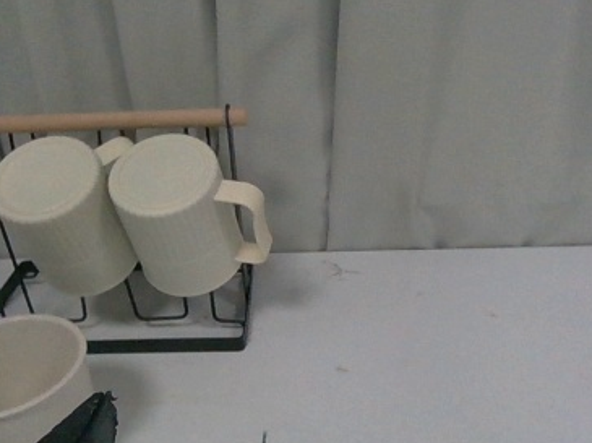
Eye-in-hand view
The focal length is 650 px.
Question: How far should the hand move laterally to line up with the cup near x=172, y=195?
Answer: 91 millimetres to the left.

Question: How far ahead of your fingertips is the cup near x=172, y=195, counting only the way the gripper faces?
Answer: 302 millimetres.

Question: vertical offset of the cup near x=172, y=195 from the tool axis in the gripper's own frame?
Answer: 108 millimetres down.

